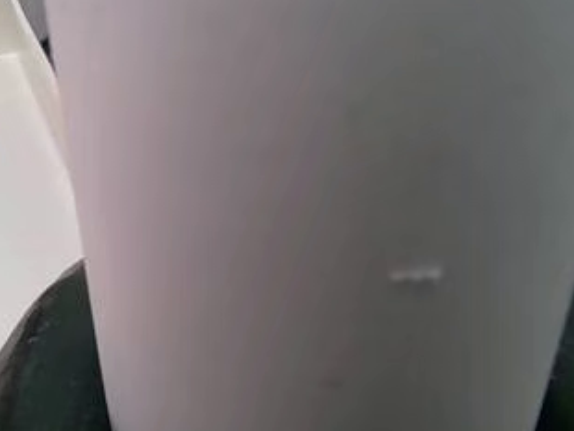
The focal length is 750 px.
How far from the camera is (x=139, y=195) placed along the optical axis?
0.051 metres

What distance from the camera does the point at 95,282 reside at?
56 mm

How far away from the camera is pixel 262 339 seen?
0.170 feet

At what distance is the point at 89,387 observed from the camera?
0.203ft

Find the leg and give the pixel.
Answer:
[354, 121]

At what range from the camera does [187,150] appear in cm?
5.0

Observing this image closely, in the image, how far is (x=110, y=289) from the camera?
5.4 centimetres

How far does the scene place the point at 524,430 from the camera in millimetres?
60

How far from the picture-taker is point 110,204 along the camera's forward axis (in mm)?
52

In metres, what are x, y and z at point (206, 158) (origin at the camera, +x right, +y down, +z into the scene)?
(-0.005, -0.004, 0.050)

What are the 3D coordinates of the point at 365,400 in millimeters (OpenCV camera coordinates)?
(5, 13, 53)
